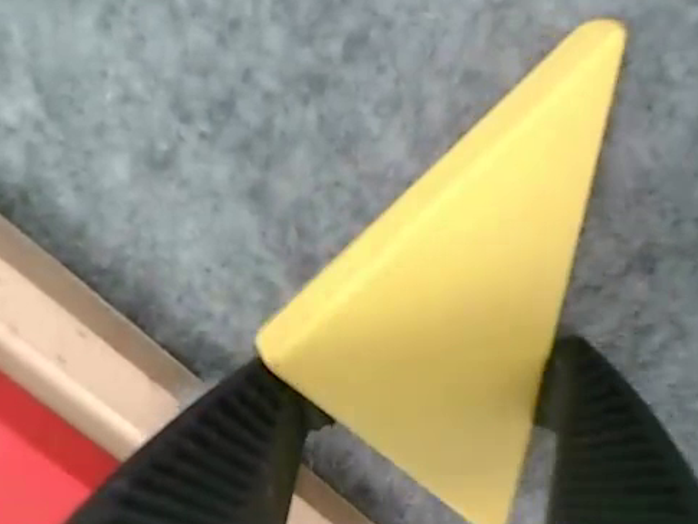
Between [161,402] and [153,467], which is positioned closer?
[153,467]

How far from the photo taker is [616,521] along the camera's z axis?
7.9cm

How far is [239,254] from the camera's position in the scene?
0.11 metres

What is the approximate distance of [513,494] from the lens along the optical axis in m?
0.12

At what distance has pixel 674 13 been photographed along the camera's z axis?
9.5 cm

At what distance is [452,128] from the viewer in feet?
0.34

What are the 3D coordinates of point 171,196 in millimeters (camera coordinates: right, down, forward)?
(-29, -11, 108)

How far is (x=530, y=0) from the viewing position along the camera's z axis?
0.309ft

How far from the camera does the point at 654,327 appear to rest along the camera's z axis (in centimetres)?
11.7

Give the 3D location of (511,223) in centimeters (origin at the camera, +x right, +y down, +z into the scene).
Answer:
(2.5, -0.6, 9.9)

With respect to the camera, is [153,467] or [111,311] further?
[111,311]

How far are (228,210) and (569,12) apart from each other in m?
0.06

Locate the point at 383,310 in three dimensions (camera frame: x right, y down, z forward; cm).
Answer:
(0.5, 0.7, 10.1)

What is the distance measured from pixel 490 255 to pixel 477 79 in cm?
2.7

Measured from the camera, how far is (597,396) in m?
0.10

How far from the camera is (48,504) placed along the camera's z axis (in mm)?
119

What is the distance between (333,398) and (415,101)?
0.05 metres

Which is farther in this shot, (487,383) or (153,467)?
(487,383)

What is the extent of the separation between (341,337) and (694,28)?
0.235ft

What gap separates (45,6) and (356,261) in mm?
59

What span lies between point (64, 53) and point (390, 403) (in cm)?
7.4
